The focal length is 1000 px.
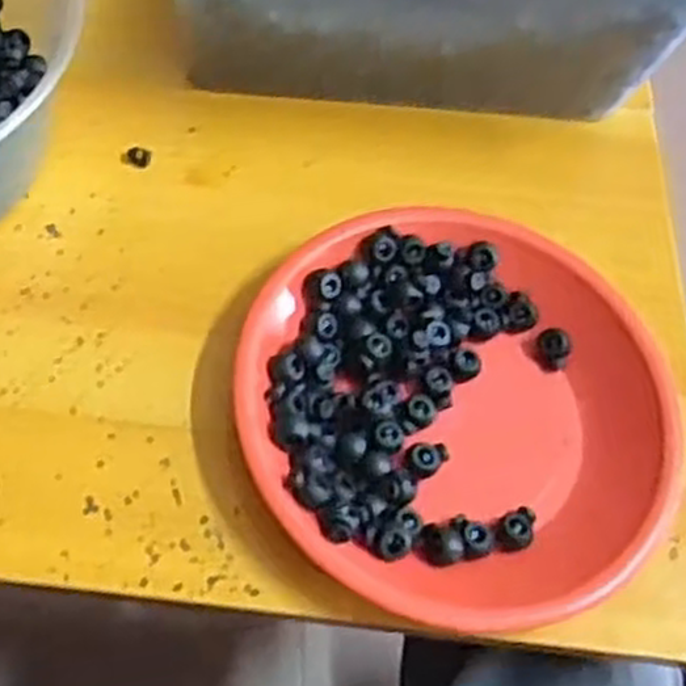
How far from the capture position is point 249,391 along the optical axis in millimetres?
448

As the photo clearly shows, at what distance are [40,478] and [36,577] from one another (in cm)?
4.3

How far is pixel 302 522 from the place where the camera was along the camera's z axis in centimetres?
42.8

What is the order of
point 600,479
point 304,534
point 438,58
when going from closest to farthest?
1. point 304,534
2. point 600,479
3. point 438,58

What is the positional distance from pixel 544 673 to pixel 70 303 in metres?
0.282

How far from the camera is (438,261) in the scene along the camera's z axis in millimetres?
493

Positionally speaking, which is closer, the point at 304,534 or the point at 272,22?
the point at 304,534

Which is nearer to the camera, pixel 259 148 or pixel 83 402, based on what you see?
pixel 83 402

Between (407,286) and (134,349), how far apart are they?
0.444 ft

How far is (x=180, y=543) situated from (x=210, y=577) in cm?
1.9

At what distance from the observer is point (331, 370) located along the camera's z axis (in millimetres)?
466

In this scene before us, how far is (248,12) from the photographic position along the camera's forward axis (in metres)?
0.483

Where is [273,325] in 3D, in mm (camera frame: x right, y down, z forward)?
(-33, -9, 462)

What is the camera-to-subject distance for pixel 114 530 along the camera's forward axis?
0.437 metres

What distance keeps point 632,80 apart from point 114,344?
306mm

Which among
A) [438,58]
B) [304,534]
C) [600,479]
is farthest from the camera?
[438,58]

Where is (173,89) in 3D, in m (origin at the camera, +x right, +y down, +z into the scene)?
(-0.094, -0.141, 0.538)

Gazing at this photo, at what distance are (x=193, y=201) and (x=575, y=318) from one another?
0.652 feet

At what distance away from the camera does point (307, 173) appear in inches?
20.73

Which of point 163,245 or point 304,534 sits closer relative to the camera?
point 304,534

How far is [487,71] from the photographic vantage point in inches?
20.87

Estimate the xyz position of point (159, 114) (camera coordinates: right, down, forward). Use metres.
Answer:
(-0.101, -0.125, 0.529)

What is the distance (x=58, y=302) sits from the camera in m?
0.478
